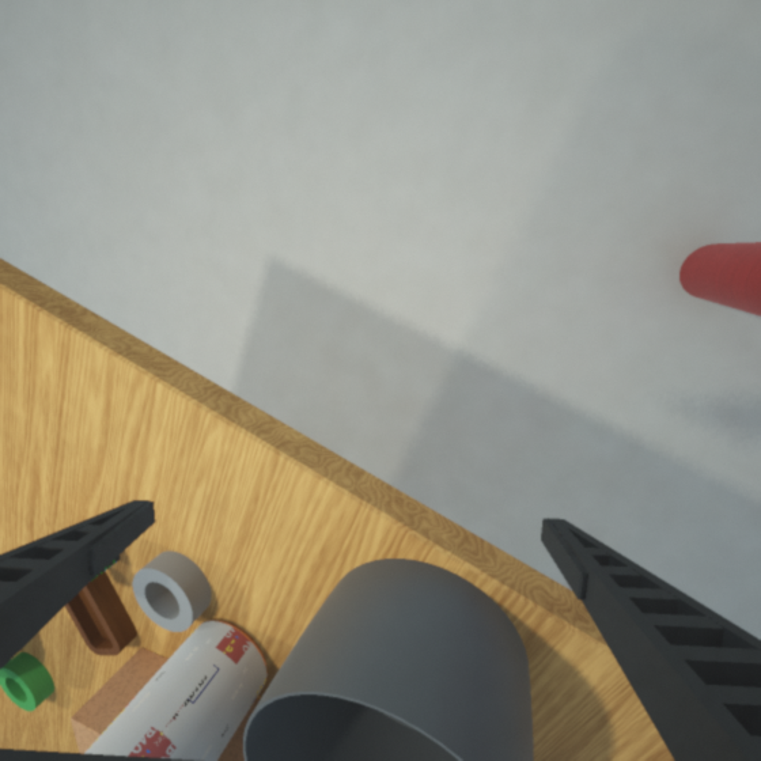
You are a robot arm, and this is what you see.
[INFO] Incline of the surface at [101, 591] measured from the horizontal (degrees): 90
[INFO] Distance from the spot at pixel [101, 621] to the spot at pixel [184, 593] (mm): 118
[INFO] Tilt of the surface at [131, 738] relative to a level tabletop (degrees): 90
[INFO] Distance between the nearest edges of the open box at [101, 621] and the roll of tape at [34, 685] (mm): 144
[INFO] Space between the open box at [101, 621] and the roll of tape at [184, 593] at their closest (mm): 56
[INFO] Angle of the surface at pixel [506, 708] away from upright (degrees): 1
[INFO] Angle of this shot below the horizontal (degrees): 64
